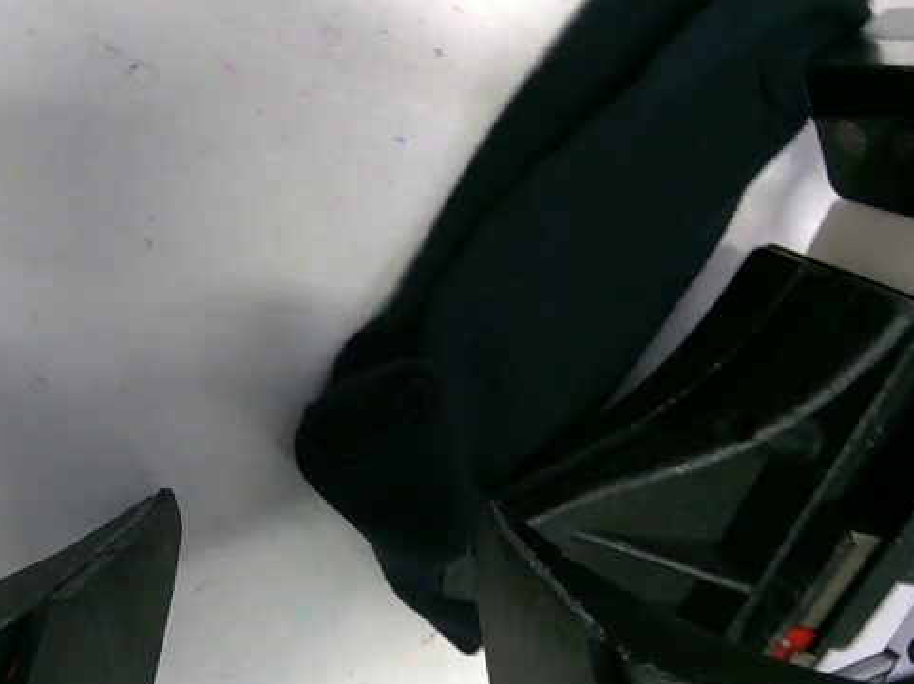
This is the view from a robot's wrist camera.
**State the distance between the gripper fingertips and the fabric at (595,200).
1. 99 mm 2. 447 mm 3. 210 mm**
1.

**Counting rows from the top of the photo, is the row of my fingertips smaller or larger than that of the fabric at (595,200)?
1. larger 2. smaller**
1.

